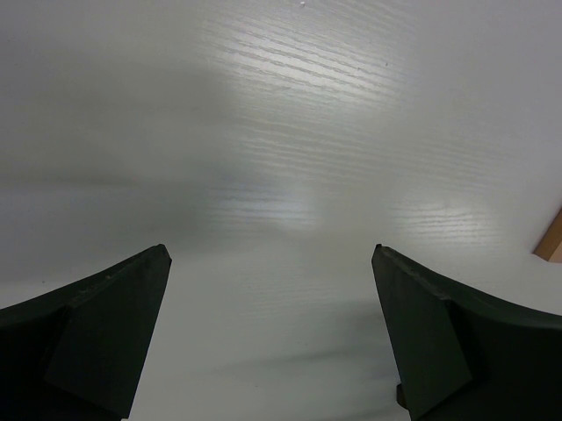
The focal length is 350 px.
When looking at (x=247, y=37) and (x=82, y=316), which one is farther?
(x=247, y=37)

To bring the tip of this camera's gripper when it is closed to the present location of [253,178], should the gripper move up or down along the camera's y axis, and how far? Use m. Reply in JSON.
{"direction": "up", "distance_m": 0.037}

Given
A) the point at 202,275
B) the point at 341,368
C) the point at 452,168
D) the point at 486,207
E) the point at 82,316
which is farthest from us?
the point at 341,368

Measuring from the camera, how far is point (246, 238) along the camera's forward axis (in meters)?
0.209

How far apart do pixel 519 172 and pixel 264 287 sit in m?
0.215

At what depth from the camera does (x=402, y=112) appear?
0.678 feet

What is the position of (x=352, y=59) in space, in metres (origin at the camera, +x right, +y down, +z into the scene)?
(0.036, -0.081, 0.182)

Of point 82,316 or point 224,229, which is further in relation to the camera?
point 224,229

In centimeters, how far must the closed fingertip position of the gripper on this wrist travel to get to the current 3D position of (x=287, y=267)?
8.4

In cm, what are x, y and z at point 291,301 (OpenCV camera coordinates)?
(0.5, 6.5, 24.6)

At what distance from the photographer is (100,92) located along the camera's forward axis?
5.95 inches

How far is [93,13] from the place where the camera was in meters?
0.138

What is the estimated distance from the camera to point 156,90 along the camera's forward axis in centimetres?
15.8

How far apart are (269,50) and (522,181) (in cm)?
23.0

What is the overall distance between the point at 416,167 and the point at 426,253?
7.9cm

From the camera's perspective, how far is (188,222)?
193 millimetres

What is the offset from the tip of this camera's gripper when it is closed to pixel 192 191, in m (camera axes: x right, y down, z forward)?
(-0.043, -0.029, 0.036)

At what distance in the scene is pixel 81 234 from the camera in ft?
0.577

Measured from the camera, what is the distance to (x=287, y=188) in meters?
0.204

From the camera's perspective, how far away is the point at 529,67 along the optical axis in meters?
0.223

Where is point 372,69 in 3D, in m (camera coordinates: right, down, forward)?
(0.049, -0.078, 0.188)

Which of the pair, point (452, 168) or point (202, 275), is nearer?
point (202, 275)

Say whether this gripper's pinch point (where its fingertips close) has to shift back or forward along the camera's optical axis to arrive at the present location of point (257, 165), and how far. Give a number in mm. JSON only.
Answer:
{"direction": "forward", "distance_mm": 42}

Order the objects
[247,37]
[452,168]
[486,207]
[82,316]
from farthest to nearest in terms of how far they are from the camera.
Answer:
[486,207] > [452,168] > [247,37] > [82,316]

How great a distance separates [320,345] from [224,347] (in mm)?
80

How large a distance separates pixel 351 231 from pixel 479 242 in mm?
131

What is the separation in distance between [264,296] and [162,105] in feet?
0.455
